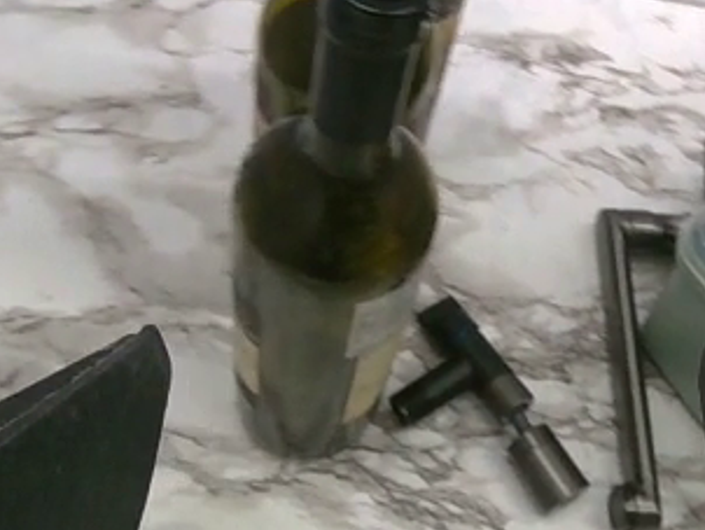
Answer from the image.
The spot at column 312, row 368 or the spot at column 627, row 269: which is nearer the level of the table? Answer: The spot at column 627, row 269
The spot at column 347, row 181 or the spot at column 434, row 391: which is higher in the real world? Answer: The spot at column 347, row 181
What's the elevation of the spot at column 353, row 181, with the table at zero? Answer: 21.7 cm
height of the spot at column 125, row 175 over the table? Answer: 0.0 cm
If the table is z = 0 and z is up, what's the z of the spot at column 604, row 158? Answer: 0.0 cm
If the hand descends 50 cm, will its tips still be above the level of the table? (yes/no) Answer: No
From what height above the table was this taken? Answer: 45.9 cm
